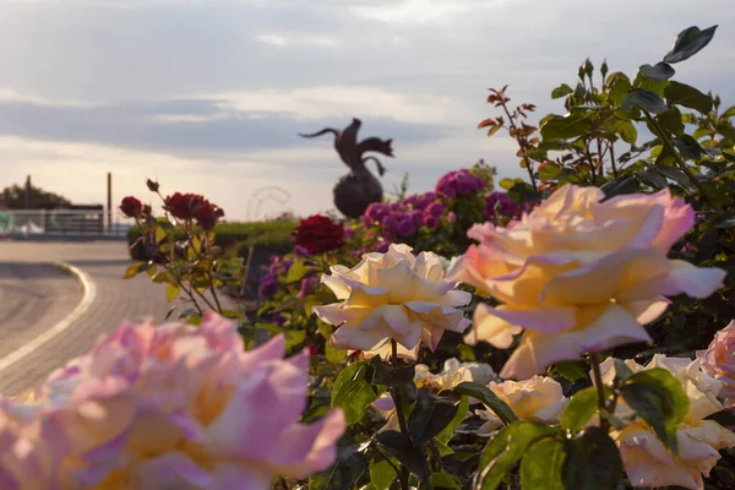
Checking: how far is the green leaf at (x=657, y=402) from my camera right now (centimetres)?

Approximately 74.7 centimetres

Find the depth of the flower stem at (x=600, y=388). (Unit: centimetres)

Approximately 75.7 centimetres

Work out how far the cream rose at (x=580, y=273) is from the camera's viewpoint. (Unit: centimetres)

Approximately 69.8 centimetres

